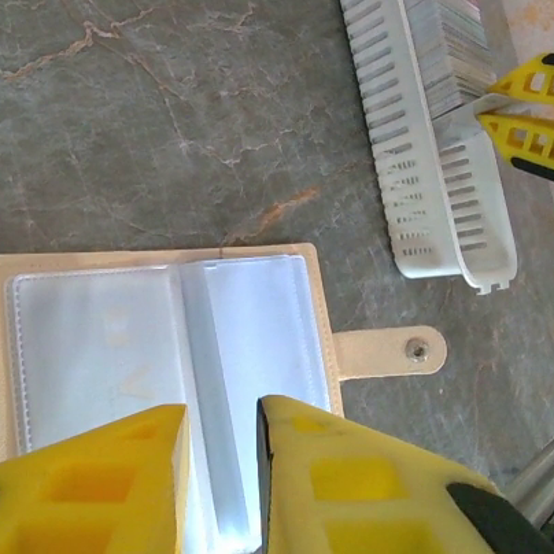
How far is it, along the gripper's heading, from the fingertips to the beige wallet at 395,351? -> 12.8 centimeters.
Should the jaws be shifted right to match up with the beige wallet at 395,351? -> Yes.
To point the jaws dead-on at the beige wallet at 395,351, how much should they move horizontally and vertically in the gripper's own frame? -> 7.8 centimeters right and 8.6 centimeters down.
